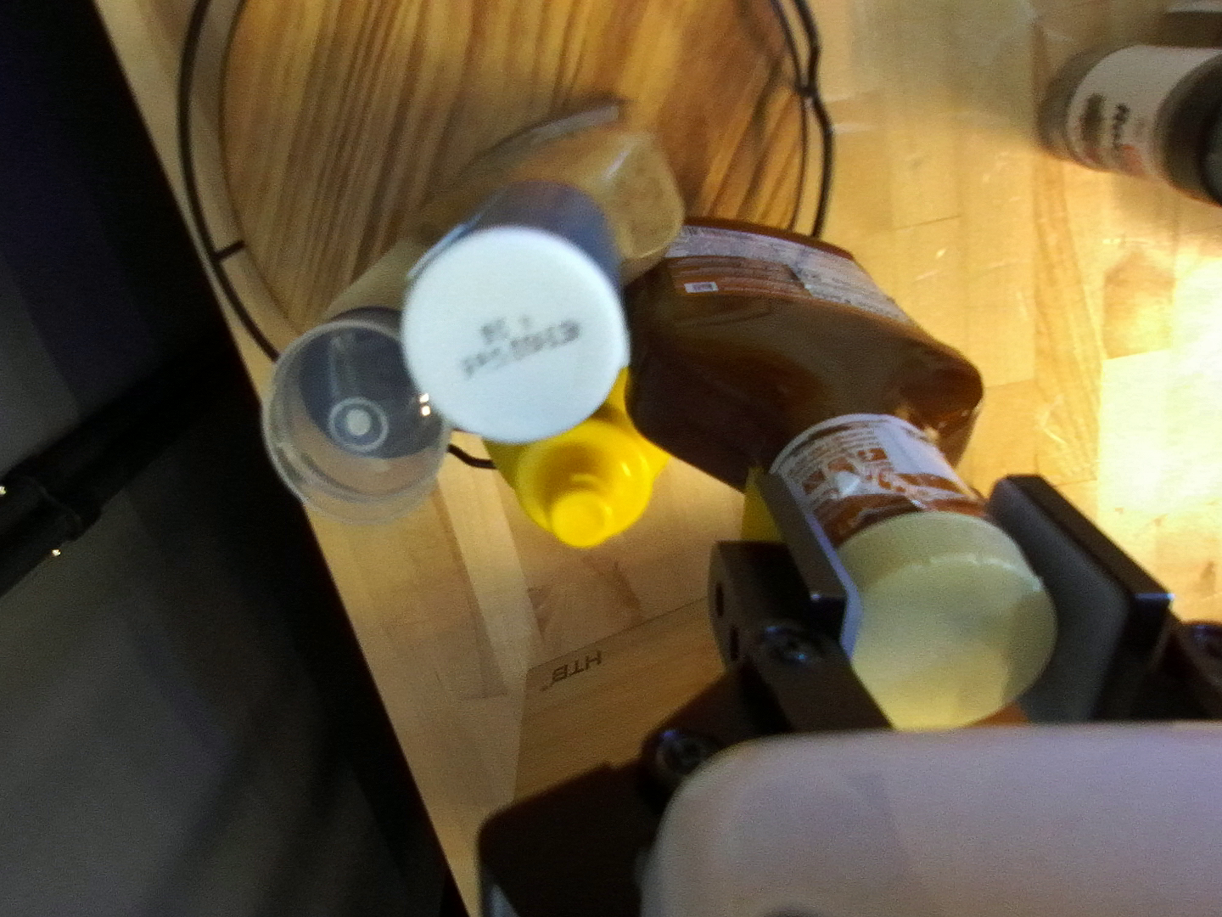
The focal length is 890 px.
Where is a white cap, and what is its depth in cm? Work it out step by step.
Pixel: (512, 313)
Edges: (404, 355), (622, 311)
Apparent span = sqrt((622 - 404)**2 + (355 - 311)**2) = 222 px
Actual span ~ 4.1 cm
Distance = focal length * actual span / apparent span = 890 * 4.1 / 222 = 16.4 cm
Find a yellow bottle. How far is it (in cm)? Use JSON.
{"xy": [580, 475], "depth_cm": 24.3}
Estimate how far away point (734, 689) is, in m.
0.11
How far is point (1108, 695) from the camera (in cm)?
12.4
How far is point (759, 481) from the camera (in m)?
0.15
